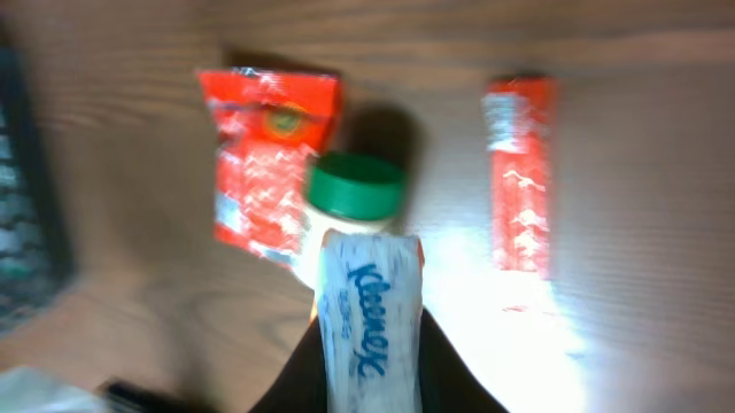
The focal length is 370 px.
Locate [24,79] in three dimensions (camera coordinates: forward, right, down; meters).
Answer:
(0.445, -0.409, -0.151)

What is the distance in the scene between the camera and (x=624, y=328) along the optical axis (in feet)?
0.77

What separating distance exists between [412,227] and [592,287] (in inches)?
4.83

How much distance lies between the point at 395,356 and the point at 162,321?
0.49m

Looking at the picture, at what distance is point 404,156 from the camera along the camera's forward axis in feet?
0.87

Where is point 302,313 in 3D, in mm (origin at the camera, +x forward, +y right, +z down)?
(354, -58, 104)

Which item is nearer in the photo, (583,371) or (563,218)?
(563,218)

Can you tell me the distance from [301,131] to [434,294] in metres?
0.16

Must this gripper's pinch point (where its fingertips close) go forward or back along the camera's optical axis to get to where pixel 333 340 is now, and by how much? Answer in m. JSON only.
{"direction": "back", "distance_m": 0.020}

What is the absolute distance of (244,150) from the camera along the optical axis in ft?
0.94

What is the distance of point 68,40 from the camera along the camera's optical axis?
0.39 metres

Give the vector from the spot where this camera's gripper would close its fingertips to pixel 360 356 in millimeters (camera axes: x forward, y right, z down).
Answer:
(-24, -1, -6)

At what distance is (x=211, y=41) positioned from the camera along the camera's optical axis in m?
0.31

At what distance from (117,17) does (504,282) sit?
0.41 meters

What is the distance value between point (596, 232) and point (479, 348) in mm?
121

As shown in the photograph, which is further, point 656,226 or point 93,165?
point 93,165

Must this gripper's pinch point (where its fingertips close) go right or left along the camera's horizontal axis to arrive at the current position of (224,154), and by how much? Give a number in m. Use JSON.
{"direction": "left", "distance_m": 0.113}

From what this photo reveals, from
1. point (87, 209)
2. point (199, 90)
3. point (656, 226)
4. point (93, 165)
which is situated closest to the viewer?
point (656, 226)

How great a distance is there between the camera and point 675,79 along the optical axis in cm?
19.1

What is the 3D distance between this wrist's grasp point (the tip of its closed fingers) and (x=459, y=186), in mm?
180

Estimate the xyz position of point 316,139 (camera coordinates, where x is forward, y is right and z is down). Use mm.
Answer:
(266, -34, -47)

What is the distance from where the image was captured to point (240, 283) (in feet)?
1.25

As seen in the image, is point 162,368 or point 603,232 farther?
point 162,368

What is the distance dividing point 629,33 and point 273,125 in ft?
0.73

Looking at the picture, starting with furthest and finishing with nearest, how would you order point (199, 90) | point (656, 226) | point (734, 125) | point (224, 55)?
1. point (199, 90)
2. point (224, 55)
3. point (656, 226)
4. point (734, 125)

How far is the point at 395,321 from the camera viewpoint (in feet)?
0.24

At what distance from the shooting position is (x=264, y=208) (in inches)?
11.54
